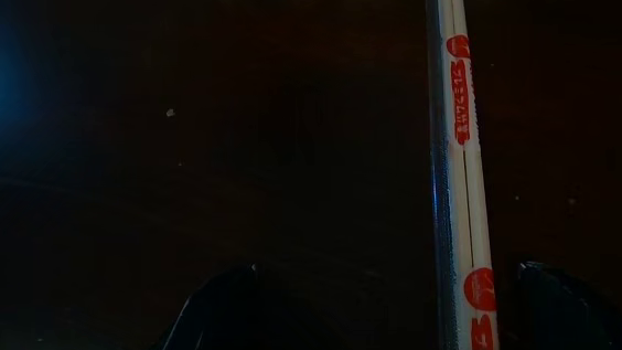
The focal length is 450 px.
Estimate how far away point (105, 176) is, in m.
0.120
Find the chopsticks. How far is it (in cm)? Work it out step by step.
Position in the image: (463, 230)
Edge pixels: (433, 222), (486, 216)
Size in the image = √((486 − 433)² + (222 − 216)²) = 53 px
Real size ≈ 1.3 cm
Depth = focal length × real size / size in the image = 450 × 1.3 / 53 = 11.0 cm
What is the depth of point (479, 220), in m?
0.102
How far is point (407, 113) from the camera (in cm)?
12.4
